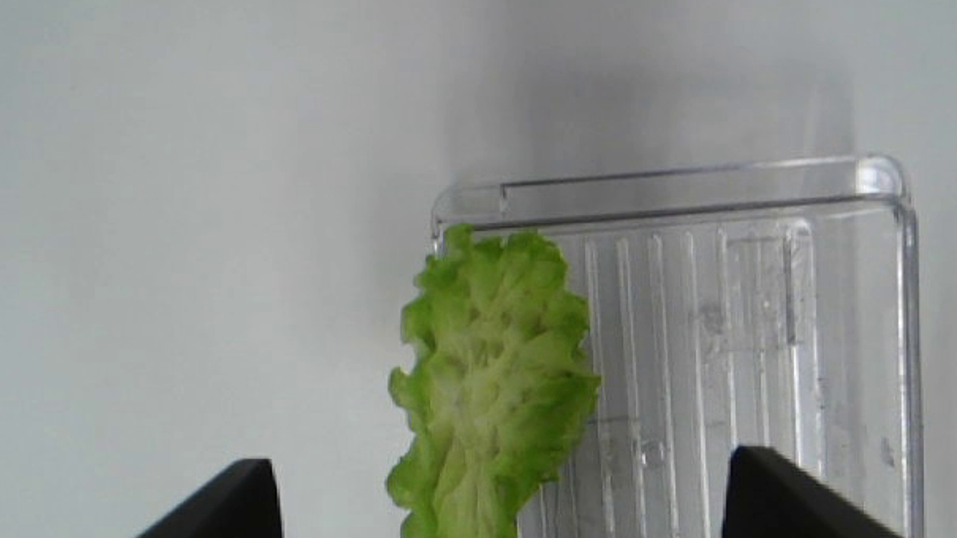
If we only count the gripper's forward direction, how far is the lettuce located at (497, 393) from the fingertips? (Unit: cm) 11.0 cm.
How far do I shift left or right to line up with the lettuce located at (497, 393)? (Unit: cm) Right by 0.2 cm.
